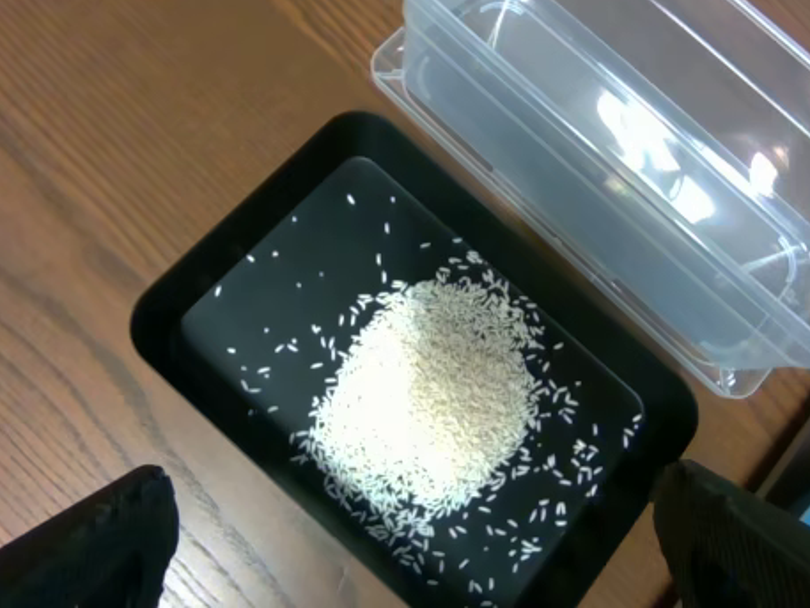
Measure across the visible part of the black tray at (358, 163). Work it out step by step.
Actual size ~ 28.3 cm
Edges: (235, 211), (611, 553)
Size in the image = sqrt((611 - 235)**2 + (553 - 211)**2) = 508 px
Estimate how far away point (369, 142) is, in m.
0.36
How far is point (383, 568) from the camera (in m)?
0.32
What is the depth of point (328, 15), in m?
0.40
